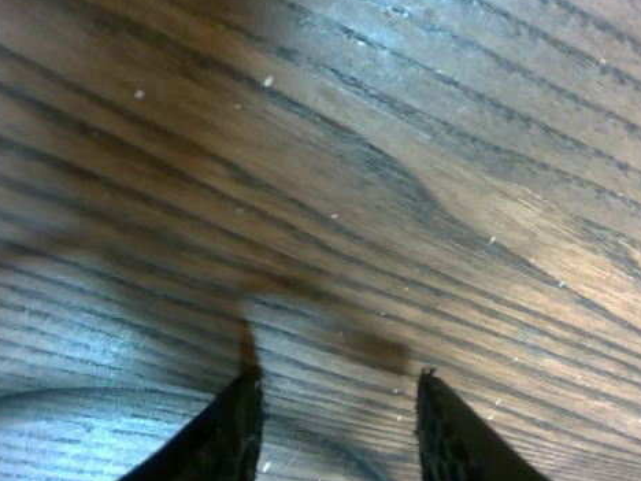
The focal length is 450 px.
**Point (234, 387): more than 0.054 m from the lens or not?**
yes

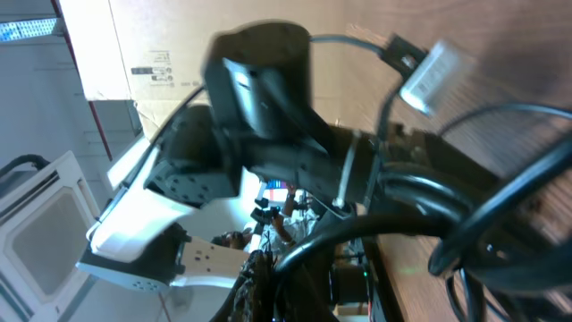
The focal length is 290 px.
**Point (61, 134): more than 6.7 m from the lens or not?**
no

